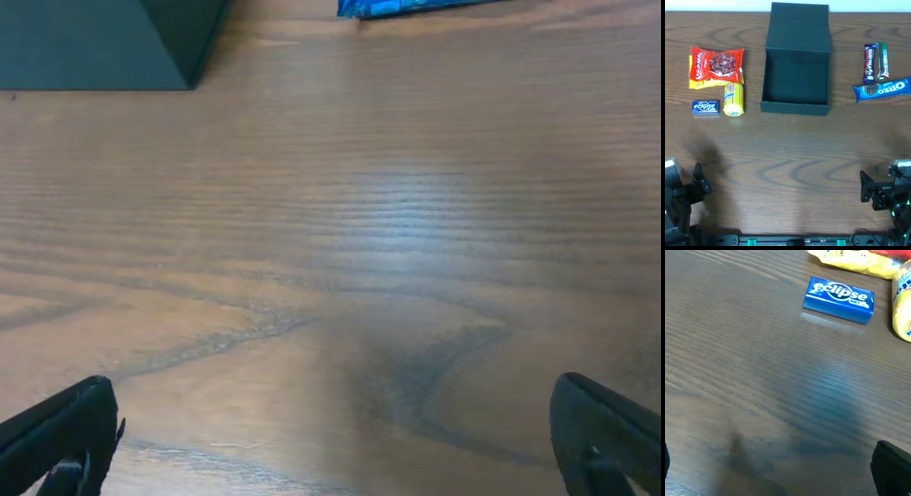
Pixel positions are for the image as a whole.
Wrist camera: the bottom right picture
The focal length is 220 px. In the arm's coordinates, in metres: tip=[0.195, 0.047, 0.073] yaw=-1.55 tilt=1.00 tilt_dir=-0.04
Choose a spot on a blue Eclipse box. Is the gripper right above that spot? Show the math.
Blue Eclipse box: at (839, 300)
Where the gripper would land: (756, 475)
Error right in the image ≈ 0.085 m
Error up in the image ≈ 0.174 m
Image right, in the arm's axes = (cos(yaw), sin(yaw)) = (cos(-1.55), sin(-1.55)) = (0.021, -1.000)
Image up, in the arm's axes = (-sin(yaw), cos(yaw)) = (1.000, 0.021)
Move = error right · image right + error up · image up = 0.085 · (0.021, -1.000) + 0.174 · (1.000, 0.021) = (0.176, -0.081) m
Goal = tip + move = (0.195, 0.047) + (0.176, -0.081) = (0.371, -0.034) m
Distance to move = √(0.176² + (-0.081)²) = 0.194 m
Lined up (within 0.02 m)? 0.194 ≥ 0.02, so no
